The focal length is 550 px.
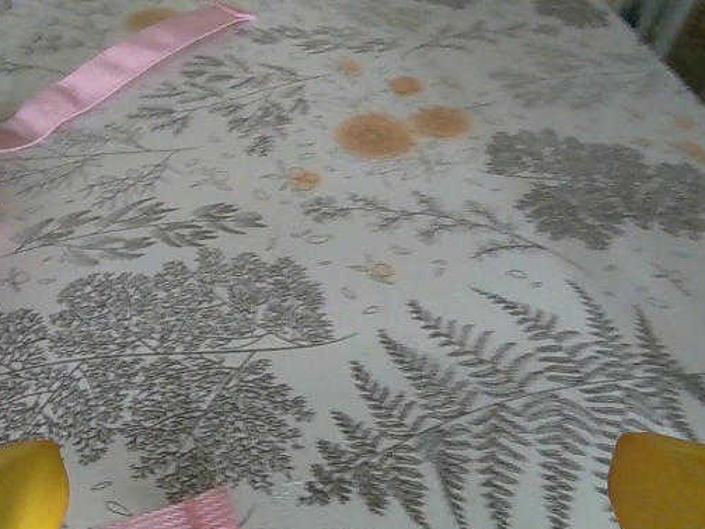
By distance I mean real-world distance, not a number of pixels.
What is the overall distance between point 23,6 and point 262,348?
0.32 meters

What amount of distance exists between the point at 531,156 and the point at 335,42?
15.1 centimetres

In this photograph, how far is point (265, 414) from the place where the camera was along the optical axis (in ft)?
0.62

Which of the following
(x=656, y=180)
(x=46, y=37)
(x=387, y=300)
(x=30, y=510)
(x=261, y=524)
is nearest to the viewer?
(x=30, y=510)

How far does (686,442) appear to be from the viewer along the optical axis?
0.09 metres

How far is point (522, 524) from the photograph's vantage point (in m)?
0.17

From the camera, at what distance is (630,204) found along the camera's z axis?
276 millimetres

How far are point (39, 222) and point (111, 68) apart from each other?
0.11 m

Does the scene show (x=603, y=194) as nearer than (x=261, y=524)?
No

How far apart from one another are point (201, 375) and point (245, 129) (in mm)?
146

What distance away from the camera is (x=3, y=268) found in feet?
0.71

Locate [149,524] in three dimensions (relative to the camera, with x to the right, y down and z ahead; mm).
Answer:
(-61, 78, 161)

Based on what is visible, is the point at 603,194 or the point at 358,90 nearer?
the point at 603,194

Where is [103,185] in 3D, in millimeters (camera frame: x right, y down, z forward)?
(-118, -37, 254)

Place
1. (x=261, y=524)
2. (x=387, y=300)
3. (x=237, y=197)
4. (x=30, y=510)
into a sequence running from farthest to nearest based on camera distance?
(x=237, y=197) > (x=387, y=300) > (x=261, y=524) > (x=30, y=510)

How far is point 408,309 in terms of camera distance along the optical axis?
8.78 inches

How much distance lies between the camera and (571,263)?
247 mm

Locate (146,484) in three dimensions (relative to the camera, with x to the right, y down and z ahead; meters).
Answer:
(-0.065, 0.069, 0.170)

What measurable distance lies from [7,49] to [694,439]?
0.40 m

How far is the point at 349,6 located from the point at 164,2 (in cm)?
13.1

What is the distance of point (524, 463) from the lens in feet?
0.61

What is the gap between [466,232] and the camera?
0.25m

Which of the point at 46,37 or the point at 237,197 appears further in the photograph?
the point at 46,37
